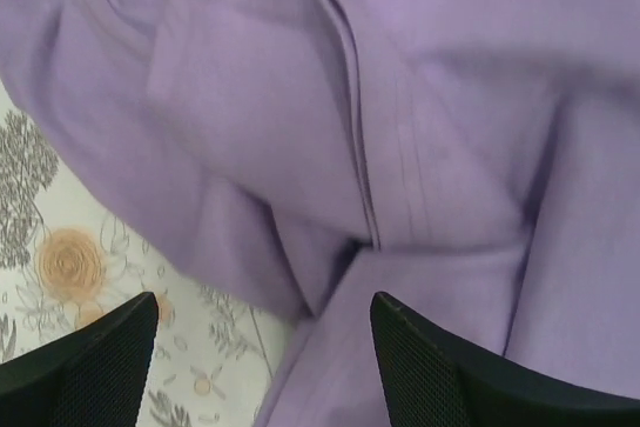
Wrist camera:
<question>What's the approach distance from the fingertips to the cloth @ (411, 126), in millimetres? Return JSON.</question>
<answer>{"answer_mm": 52}</answer>
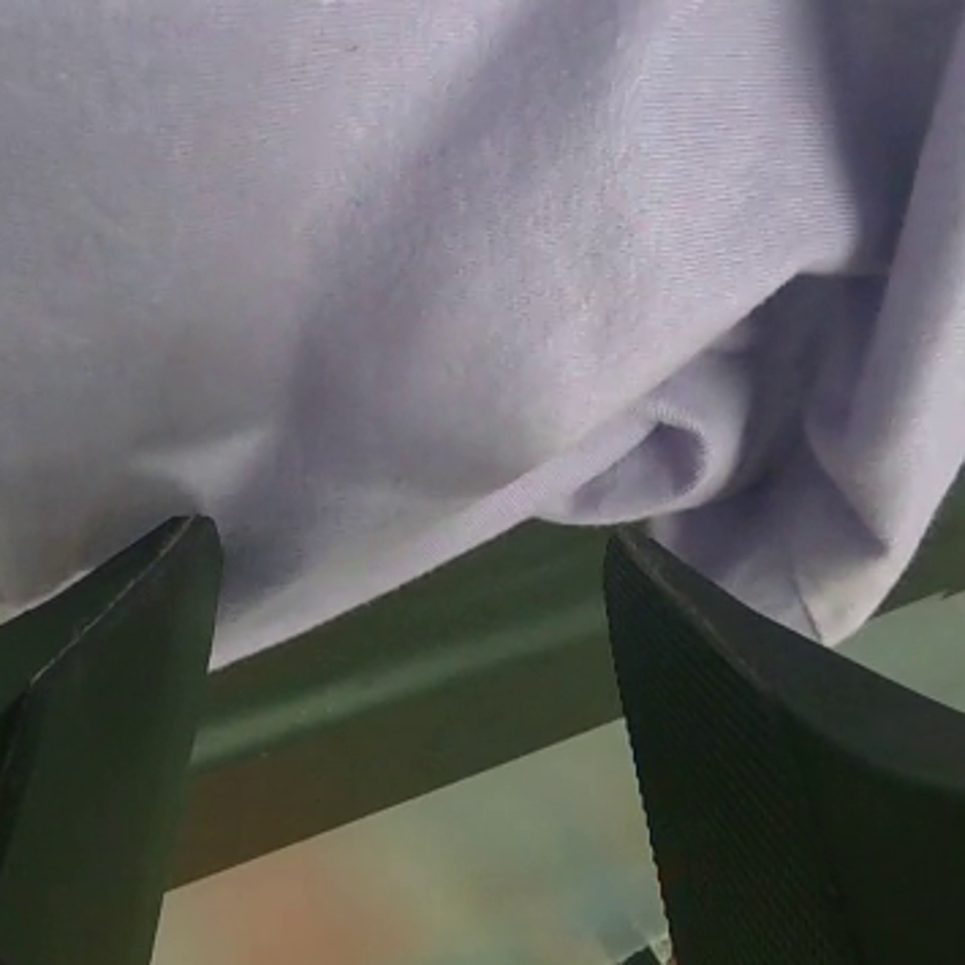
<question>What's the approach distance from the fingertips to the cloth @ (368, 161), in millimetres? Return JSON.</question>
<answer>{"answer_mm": 28}</answer>
